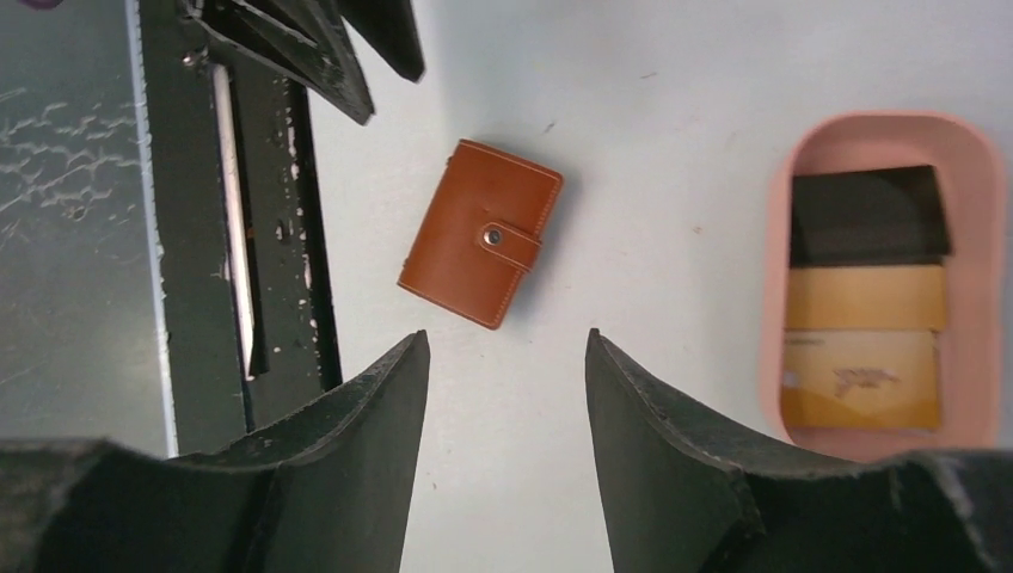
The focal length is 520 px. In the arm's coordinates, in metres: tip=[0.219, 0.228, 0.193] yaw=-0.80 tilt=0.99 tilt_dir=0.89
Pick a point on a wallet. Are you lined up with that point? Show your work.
Wallet: pixel (476, 247)
Spot straight below the gripper: (557, 338)
Gap right in the picture ≈ -0.047 m
Gap up in the picture ≈ 0.055 m
Picture right, in the arm's axes = (cos(yaw), sin(yaw)) = (cos(-0.80), sin(-0.80)) = (0.697, -0.717)
Picture up, in the arm's axes = (-sin(yaw), cos(yaw)) = (0.717, 0.697)
Move = gap right × picture right + gap up × picture up = -0.047 × (0.697, -0.717) + 0.055 × (0.717, 0.697) = (0.007, 0.072) m
Target = tip + move = (0.219, 0.228) + (0.007, 0.072) = (0.226, 0.300) m
Length of the move = √(0.007² + 0.072²) = 0.072 m
Lined up (within 0.02 m)? 0.072 ≥ 0.02, so no
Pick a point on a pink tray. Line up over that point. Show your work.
Pink tray: pixel (866, 140)
Spot straight below the gripper: (557, 338)
Gap right in the picture ≈ 0.177 m
Gap up in the picture ≈ 0.111 m
Picture right, in the arm's axes = (cos(yaw), sin(yaw)) = (cos(-0.80), sin(-0.80)) = (0.697, -0.717)
Picture up, in the arm's axes = (-sin(yaw), cos(yaw)) = (0.717, 0.697)
Move = gap right × picture right + gap up × picture up = 0.177 × (0.697, -0.717) + 0.111 × (0.717, 0.697) = (0.203, -0.050) m
Target = tip + move = (0.219, 0.228) + (0.203, -0.050) = (0.422, 0.178) m
Length of the move = √(0.203² + (-0.050)²) = 0.209 m
Lined up already (within 0.02 m)? 0.209 ≥ 0.02, so no
